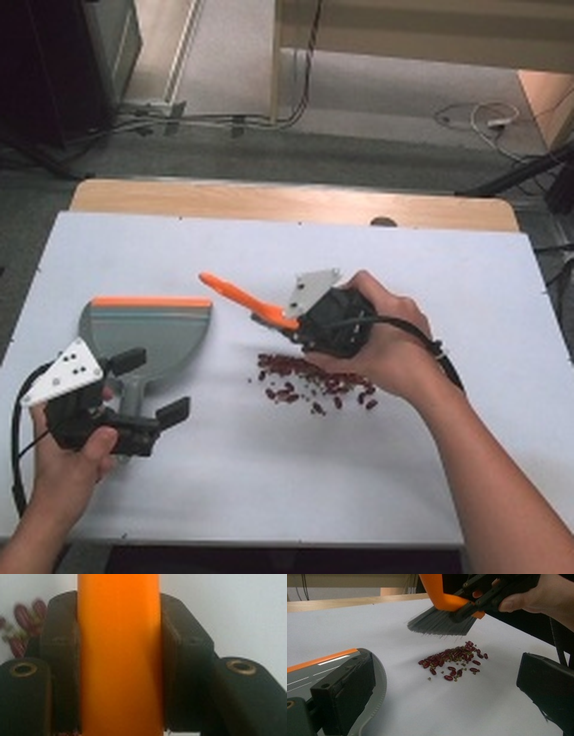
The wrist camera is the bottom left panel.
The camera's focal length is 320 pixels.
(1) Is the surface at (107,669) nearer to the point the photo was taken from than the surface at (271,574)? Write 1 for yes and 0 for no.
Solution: 1
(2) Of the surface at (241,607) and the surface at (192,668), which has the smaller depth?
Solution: The surface at (192,668)
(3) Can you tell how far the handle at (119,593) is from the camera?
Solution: About 7.0cm
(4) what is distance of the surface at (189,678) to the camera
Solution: About 7.2cm
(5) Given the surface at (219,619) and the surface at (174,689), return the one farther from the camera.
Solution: The surface at (219,619)
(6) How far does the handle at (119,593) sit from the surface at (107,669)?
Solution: About 1.7cm
